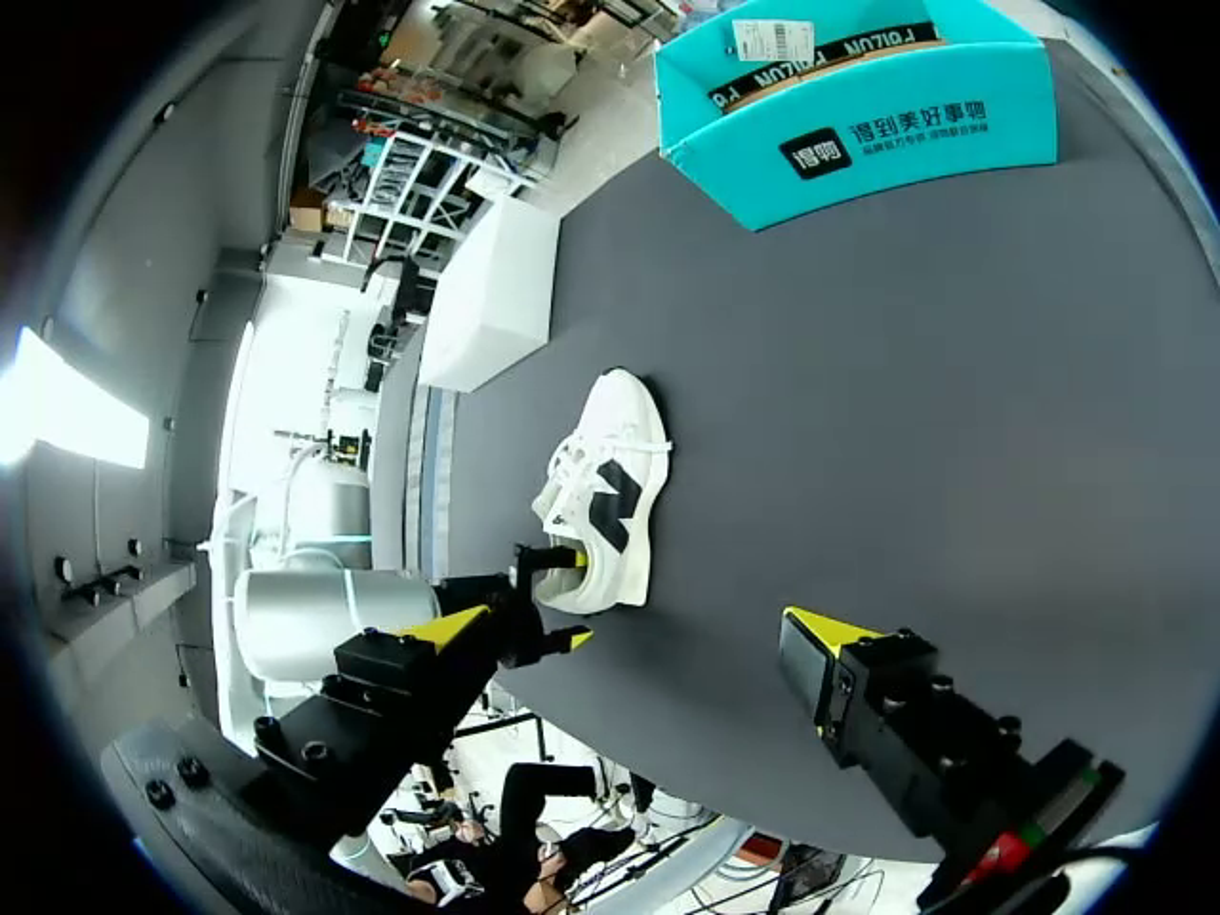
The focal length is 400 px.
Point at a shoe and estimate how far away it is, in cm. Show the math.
Position in the image: (607, 471)
Endpoints: (579, 612), (620, 371)
Apparent size = sqrt((620 - 579)**2 + (612 - 371)**2) = 244 px
Real size ~ 27.8 cm
Distance from the camera = focal length * real size / apparent size = 400 * 27.8 / 244 = 45.6 cm
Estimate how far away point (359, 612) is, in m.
0.249
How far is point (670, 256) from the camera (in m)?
0.486
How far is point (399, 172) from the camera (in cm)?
234.4
